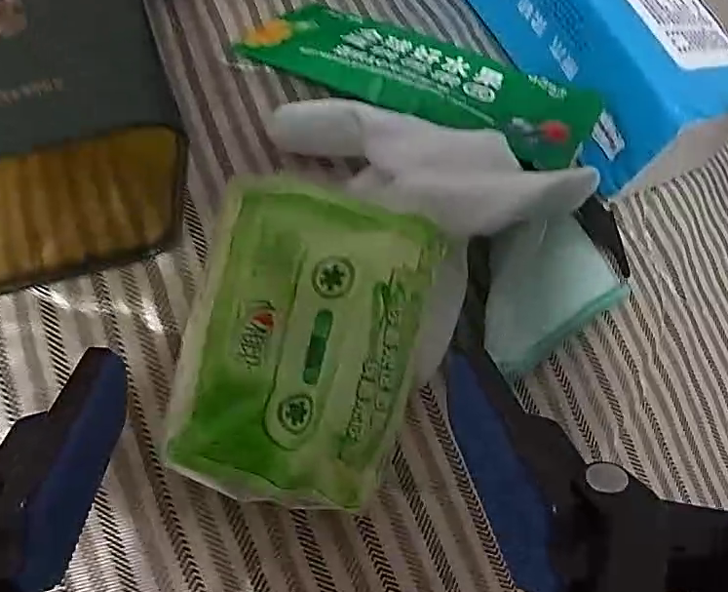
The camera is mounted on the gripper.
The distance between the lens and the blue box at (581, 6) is 19.2cm.
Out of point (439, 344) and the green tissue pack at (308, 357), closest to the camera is the green tissue pack at (308, 357).
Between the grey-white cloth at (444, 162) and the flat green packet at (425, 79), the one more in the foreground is the grey-white cloth.
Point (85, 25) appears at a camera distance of 11.2cm.
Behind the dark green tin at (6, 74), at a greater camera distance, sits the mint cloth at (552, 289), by 8.9cm.
